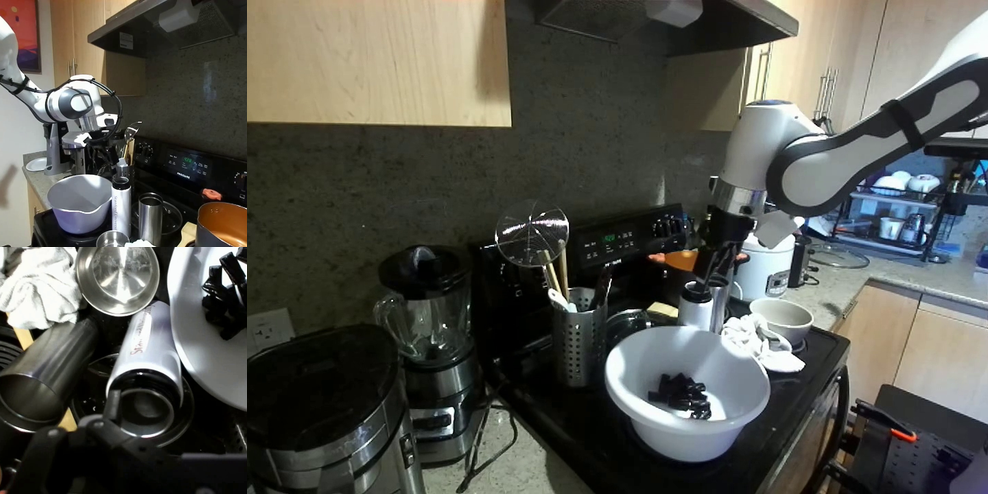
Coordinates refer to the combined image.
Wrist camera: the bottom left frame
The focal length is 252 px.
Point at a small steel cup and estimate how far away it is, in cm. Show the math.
Location: (118, 281)
Endpoints: (78, 281), (158, 281)
Size in pixels = 158 - 78 = 80 px
True size ~ 10.6 cm
Depth = focal length * true size / size in pixels = 252 * 10.6 / 80 = 33.4 cm
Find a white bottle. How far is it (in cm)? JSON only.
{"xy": [148, 341], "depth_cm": 26.0}
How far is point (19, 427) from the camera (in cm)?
27.8
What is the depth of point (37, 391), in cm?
29.5
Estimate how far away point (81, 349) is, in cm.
33.6
